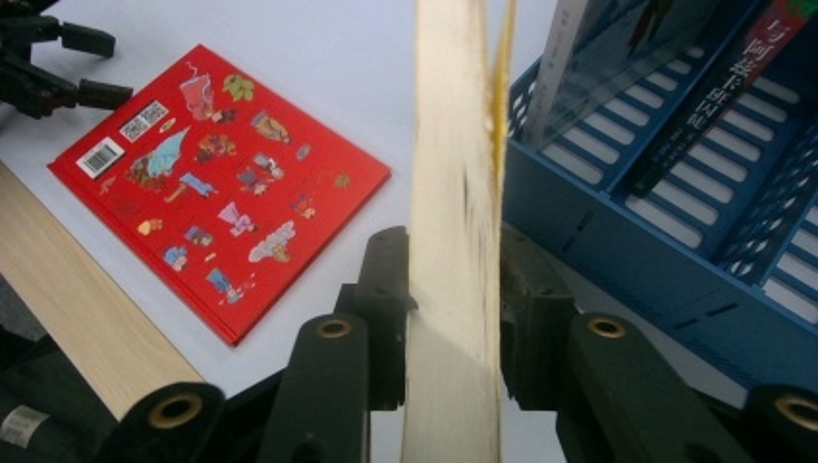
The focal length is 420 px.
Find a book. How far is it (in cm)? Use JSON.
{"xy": [222, 182], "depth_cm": 34.0}
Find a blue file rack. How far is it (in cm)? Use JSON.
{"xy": [728, 226], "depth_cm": 29.9}
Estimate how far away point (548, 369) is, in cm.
7.8
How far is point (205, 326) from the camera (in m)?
0.303
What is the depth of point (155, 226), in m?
0.330
